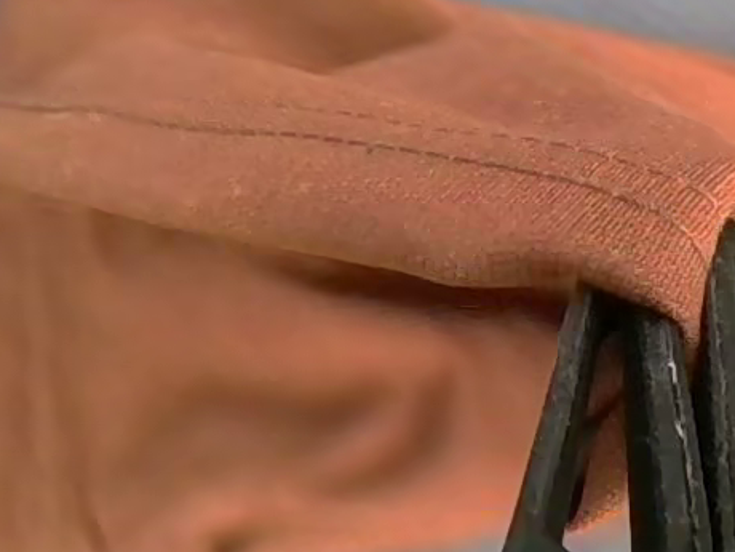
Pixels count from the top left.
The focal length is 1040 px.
The depth at the spot at pixel 138,420 is 23.3cm.
The spot at pixel 331,218 and the spot at pixel 29,501 differ in depth, and the closer of them is the spot at pixel 331,218.
Looking through the camera, the spot at pixel 77,16 is about 24.6cm away.
